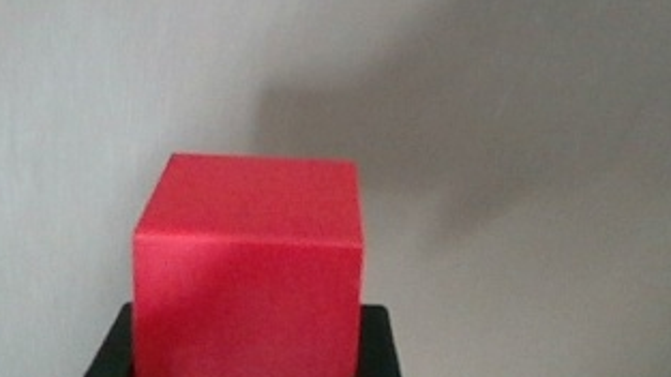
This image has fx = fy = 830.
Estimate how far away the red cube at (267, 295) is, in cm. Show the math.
Real size ≈ 3.5 cm
Edge pixels: (136, 290), (358, 300)
Size in pixels = sqrt((358 - 136)^2 + (300 - 290)^2) = 222 px
Depth = focal length * real size / size in pixels = 830 * 3.5 / 222 = 13.1 cm
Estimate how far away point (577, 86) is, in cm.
20.6
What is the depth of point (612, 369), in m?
0.215
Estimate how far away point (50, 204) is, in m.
0.216
